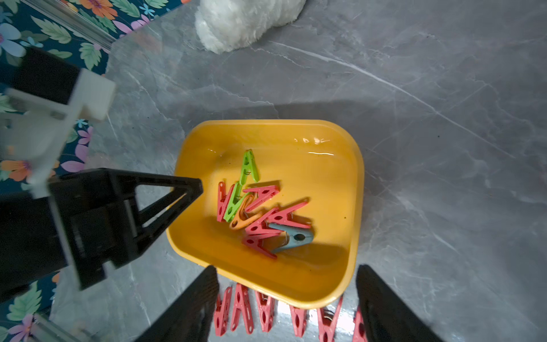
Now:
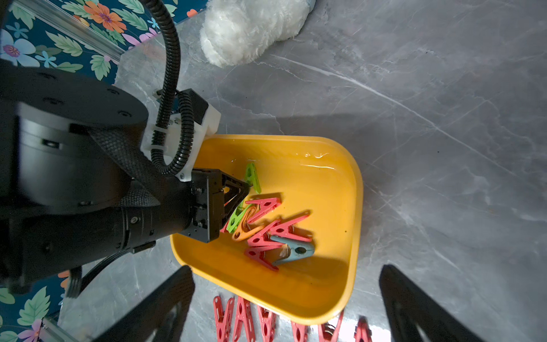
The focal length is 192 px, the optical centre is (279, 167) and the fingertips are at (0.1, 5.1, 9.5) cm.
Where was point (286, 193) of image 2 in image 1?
[285, 181]
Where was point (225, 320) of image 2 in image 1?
[222, 309]
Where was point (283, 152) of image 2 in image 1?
[281, 139]
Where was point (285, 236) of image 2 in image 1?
[284, 223]
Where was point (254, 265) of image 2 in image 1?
[252, 253]
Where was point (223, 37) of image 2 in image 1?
[219, 16]
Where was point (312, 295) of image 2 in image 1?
[311, 281]
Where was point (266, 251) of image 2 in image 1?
[265, 239]
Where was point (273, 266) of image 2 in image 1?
[271, 254]
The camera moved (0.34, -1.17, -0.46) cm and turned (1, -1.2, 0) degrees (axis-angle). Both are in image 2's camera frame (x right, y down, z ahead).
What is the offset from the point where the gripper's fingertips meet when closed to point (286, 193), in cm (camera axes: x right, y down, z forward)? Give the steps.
Match in image 1: (285, 181)
Lens distortion: small
With the camera's turn undone = (285, 181) rotated by (-1, 1.2, 0) degrees = (289, 184)
Disparity in y = 184 - 193 = -9 px, too small to triangulate
Depth by eye ~ 26.5 cm
Right of the camera ~ 0.9 cm
Down from the camera ~ 3.4 cm
Offset = (right, down, depth) - fingertips = (0.9, 3.4, 26.5) - (0.1, 5.1, 9.5) = (0.8, -1.7, 17.0) cm
If I closed now, would that point be between the fingertips? no
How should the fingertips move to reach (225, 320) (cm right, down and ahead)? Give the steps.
Match in image 1: (222, 309)
Lens distortion: small
With the camera's turn undone = (222, 309) rotated by (-1, 1.2, 0) degrees = (226, 313)
Disparity in y = 313 - 320 = -7 px, too small to triangulate
Depth by eye ~ 26.2 cm
Right of the camera ~ -7.5 cm
Down from the camera ~ 19.6 cm
Offset = (right, down, depth) - fingertips = (-7.5, 19.6, 26.2) - (0.1, 5.1, 9.5) = (-7.6, 14.5, 16.7) cm
If I closed now, would that point be between the fingertips? no
